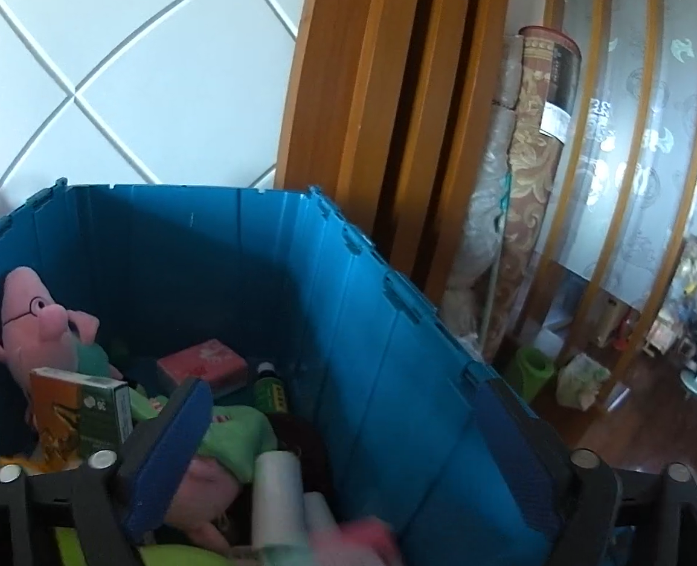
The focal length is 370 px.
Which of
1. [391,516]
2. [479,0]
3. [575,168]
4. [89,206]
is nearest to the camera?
[391,516]

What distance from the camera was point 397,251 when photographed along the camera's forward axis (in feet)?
2.807

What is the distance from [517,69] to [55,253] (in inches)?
43.85

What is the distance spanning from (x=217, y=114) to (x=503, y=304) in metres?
0.944

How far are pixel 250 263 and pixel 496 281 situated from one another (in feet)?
2.496

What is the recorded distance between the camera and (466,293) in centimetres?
103.5

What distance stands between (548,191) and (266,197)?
33.11 inches

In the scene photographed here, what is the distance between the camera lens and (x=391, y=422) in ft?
0.835

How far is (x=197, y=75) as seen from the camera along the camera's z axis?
59.7cm

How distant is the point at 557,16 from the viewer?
3.051 ft

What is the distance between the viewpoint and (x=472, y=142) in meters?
0.816

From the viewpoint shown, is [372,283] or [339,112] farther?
[339,112]

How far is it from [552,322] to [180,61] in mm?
1511

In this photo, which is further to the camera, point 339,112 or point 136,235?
point 339,112

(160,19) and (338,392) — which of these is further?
(160,19)

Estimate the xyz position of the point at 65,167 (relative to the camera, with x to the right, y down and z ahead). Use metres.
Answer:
(-0.544, -0.220, 0.539)

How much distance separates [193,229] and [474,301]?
0.823m

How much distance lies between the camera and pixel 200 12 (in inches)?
21.03

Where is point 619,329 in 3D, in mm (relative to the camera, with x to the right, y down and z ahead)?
(2186, 384, 2414)

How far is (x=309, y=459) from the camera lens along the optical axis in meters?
0.339

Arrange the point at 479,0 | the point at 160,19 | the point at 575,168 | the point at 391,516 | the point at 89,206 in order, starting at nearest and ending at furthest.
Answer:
the point at 391,516 → the point at 89,206 → the point at 160,19 → the point at 479,0 → the point at 575,168

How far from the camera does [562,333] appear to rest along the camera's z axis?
4.178ft

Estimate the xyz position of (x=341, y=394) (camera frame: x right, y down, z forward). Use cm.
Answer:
(-0.7, 10.7, 34.5)
